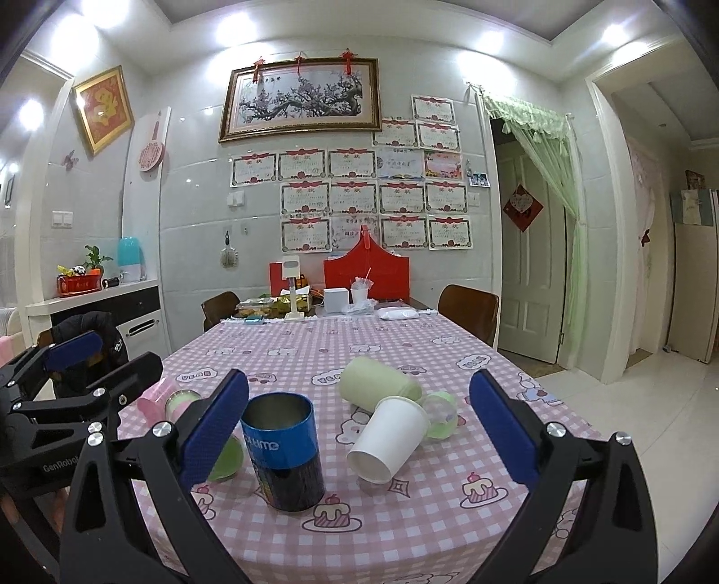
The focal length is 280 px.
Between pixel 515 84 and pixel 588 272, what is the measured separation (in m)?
1.563

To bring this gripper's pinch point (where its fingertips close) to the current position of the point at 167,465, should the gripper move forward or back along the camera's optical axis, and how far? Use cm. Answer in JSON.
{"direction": "back", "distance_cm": 7.9}

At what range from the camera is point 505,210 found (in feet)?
7.268

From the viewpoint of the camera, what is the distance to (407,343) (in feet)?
2.322

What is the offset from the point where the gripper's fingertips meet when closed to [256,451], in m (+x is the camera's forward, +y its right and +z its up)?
(0.060, -0.083, -0.092)

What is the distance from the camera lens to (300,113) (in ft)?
4.428

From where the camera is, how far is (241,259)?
146.1 cm

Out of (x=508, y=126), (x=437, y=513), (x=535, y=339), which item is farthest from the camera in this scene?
(x=535, y=339)

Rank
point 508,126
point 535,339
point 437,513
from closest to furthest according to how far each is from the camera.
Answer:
point 437,513 → point 508,126 → point 535,339

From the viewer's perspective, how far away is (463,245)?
154.3cm

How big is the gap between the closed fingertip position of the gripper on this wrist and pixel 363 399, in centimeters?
27.3

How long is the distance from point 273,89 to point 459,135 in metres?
1.187

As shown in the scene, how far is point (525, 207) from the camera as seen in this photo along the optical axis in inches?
79.69

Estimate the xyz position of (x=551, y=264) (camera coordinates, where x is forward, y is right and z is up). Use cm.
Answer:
(188.6, 160.6, 24.6)

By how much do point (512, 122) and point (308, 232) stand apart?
61.76 inches

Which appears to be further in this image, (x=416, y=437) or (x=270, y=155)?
(x=270, y=155)

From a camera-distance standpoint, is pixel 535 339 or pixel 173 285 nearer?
pixel 173 285

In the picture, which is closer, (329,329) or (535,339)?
(329,329)

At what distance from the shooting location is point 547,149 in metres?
1.460

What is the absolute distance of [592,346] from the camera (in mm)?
1579

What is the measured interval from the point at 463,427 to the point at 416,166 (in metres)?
1.465

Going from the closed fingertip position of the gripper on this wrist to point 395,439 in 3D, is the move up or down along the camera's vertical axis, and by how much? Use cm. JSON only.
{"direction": "down", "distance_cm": 11.2}

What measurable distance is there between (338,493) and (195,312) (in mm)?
1575

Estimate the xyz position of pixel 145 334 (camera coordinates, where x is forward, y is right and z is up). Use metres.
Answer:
(1.243, -1.214, -0.234)

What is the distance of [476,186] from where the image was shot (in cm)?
149.8

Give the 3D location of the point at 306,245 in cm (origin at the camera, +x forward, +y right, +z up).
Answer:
(147.9, -27.8, 26.3)

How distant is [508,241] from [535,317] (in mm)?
728
